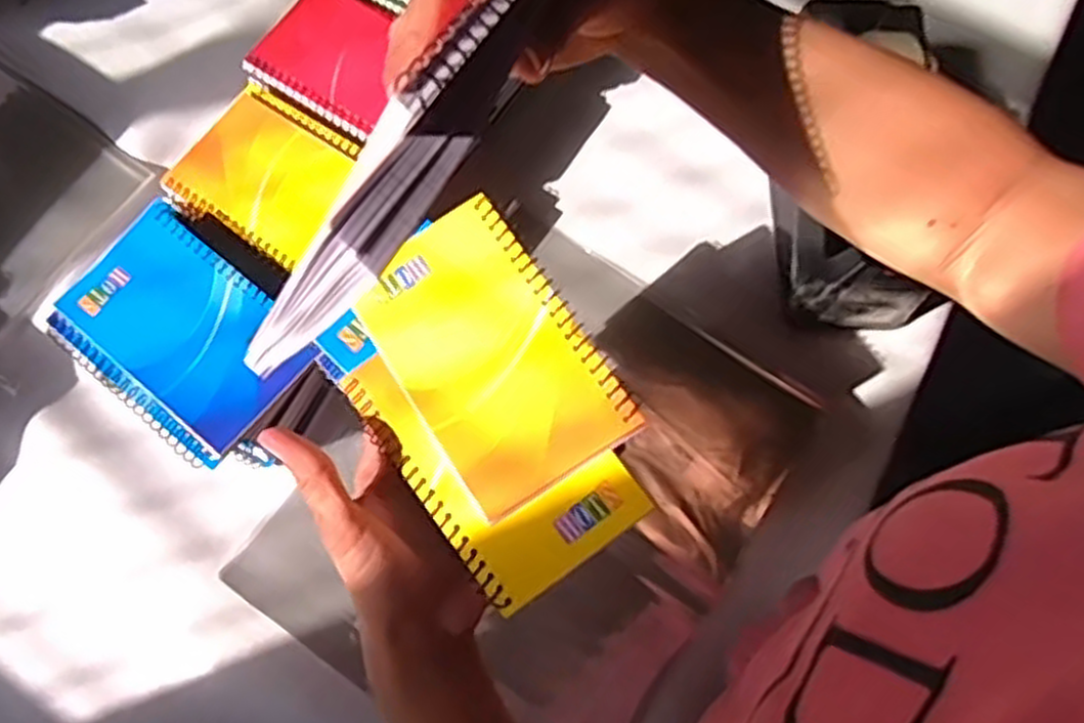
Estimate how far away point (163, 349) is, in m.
0.438
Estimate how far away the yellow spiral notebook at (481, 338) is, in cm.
36.6
